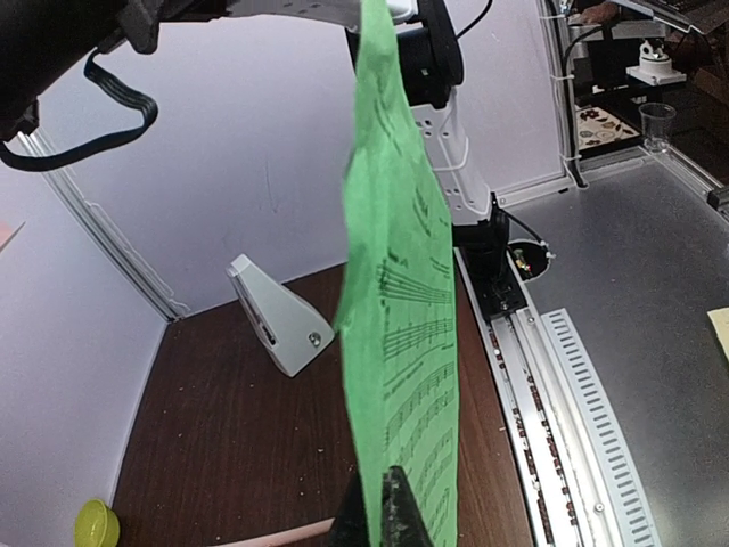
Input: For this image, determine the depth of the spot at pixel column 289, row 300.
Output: 22 in or so.
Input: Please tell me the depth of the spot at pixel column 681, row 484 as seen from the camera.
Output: 11 in, roughly.
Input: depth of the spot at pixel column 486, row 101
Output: About 25 in from the camera.
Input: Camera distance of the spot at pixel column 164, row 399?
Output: Roughly 27 in from the viewpoint.
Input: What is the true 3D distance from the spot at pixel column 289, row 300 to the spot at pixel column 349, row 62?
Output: I'd say 16 in.
